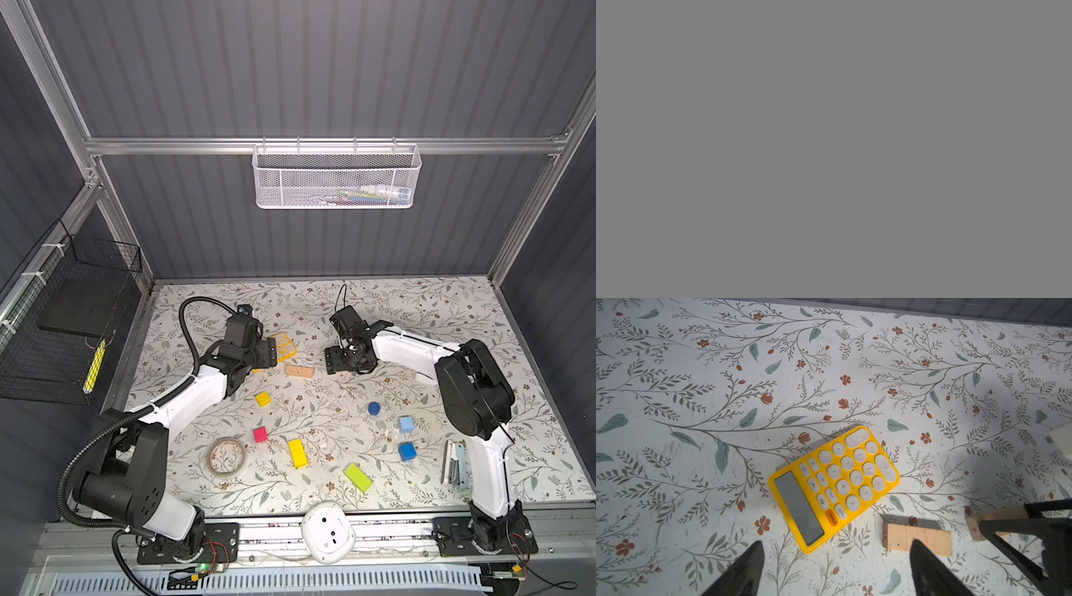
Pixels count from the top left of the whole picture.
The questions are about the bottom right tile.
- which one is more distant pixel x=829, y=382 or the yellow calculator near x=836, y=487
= pixel x=829, y=382
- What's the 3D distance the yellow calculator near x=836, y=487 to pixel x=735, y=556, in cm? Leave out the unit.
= 12.2
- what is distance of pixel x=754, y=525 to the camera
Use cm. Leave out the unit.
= 19.5
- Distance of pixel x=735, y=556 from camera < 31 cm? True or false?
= True.
